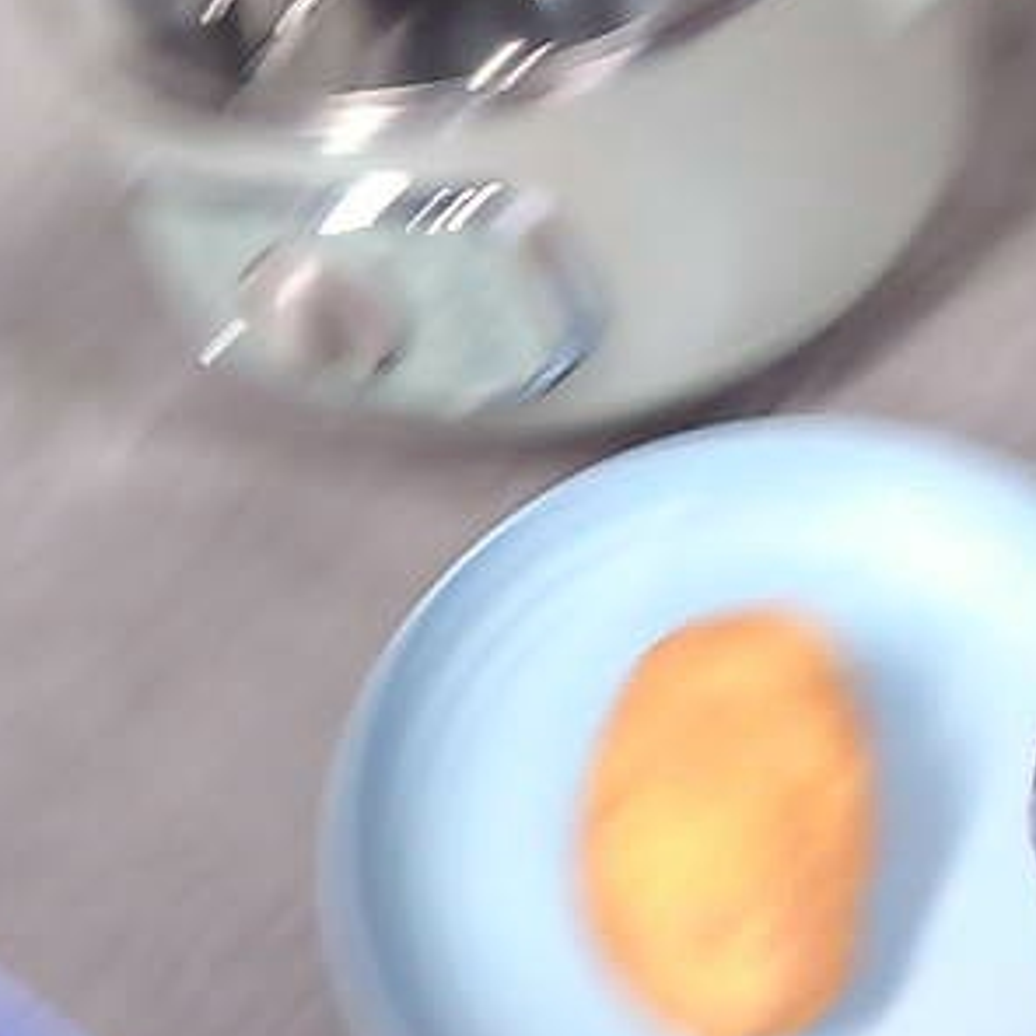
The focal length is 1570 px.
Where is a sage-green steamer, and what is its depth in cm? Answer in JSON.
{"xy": [743, 215], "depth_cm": 37.6}
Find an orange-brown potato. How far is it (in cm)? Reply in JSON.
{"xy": [733, 820], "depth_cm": 30.9}
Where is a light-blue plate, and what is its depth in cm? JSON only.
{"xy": [498, 708], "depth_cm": 39.8}
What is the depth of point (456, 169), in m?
0.350
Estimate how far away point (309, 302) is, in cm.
37.9
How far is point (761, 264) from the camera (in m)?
0.389
